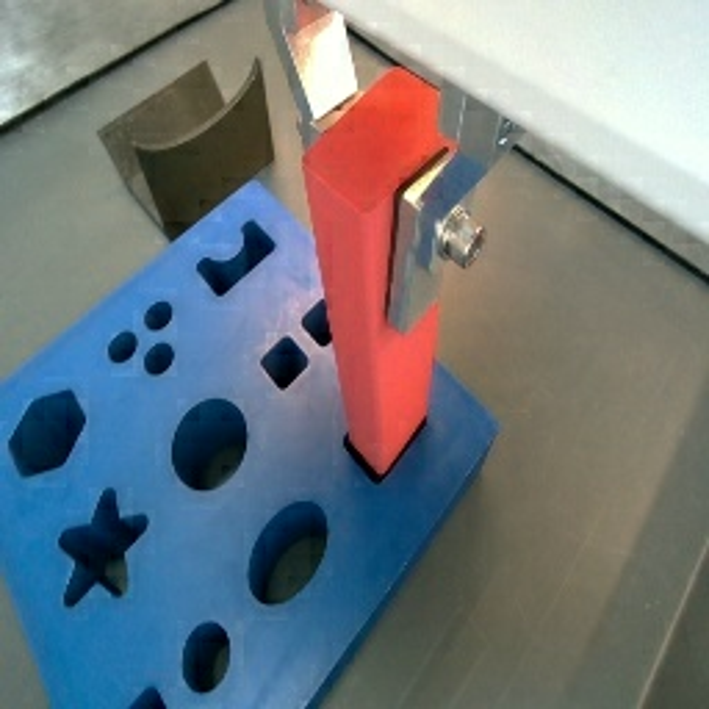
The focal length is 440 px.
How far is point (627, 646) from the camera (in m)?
0.239
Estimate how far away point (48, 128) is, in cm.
45.1
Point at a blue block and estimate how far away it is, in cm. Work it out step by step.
Position in the image: (175, 469)
Edge pixels: (55, 343), (353, 641)
Apparent span = √((353 − 55)² + (641 − 343)²) = 421 px
True span ≈ 22.8 cm
Depth = focal length × true span / apparent span = 440 × 22.8 / 421 = 23.8 cm
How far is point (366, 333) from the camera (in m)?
0.159
